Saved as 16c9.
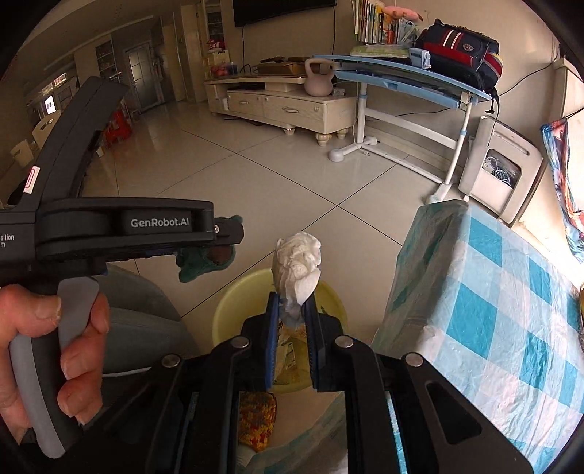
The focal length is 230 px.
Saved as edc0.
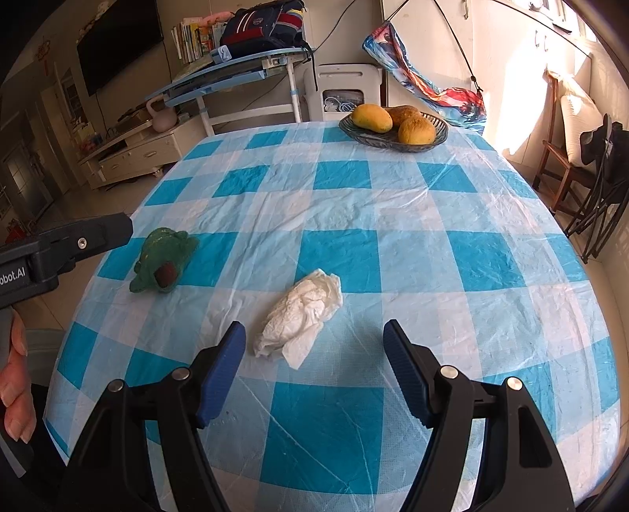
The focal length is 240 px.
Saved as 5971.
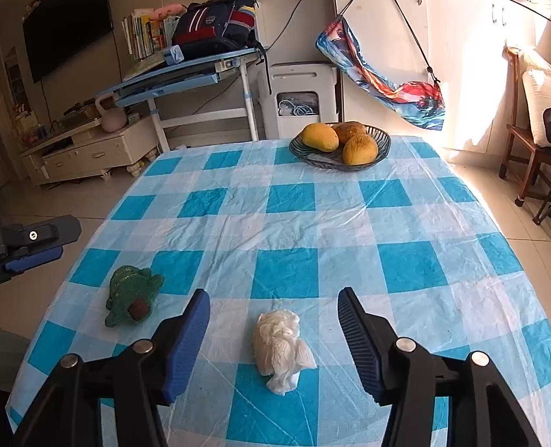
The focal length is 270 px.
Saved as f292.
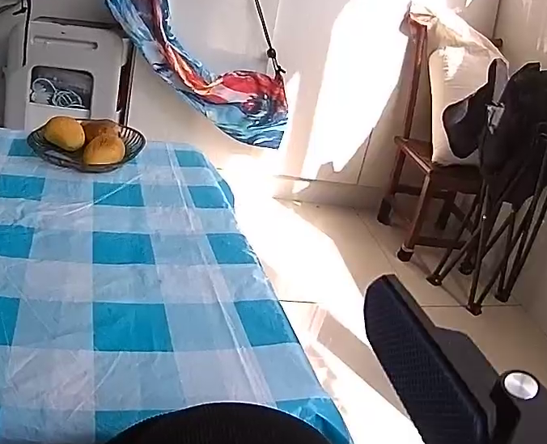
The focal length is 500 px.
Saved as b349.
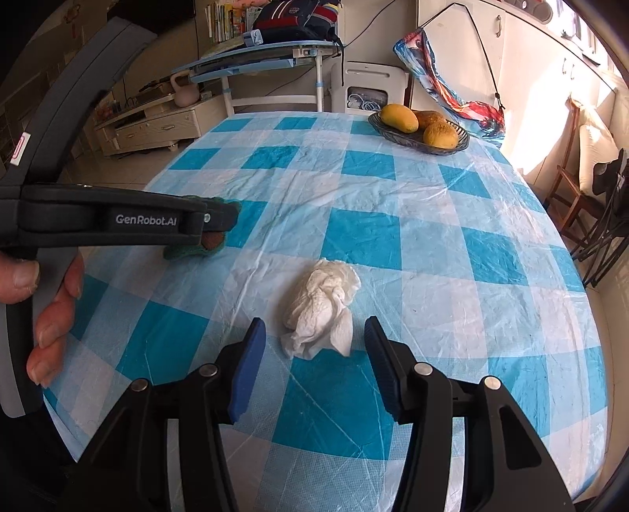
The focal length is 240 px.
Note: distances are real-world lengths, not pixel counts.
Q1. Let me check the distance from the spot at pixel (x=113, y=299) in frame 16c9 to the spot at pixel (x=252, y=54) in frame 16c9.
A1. 229.8 cm

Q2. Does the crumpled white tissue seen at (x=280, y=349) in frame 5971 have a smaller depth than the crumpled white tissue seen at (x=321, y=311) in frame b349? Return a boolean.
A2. False

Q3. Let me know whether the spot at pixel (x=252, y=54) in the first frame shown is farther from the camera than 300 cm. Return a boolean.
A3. False

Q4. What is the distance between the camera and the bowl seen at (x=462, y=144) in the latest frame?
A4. 24.2 cm

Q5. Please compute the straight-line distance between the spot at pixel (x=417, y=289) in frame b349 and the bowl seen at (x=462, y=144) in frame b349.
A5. 23.7 cm

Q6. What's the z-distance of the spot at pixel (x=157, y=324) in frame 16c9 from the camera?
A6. 37.0 cm

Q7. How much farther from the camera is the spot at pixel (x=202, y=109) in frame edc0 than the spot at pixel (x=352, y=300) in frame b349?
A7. 97.3 cm

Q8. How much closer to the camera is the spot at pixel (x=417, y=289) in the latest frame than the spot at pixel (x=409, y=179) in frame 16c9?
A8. 88.2 cm

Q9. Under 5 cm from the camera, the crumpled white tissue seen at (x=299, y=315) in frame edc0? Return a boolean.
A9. False

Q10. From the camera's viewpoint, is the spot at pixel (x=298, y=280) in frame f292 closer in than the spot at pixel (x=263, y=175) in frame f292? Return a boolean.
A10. True

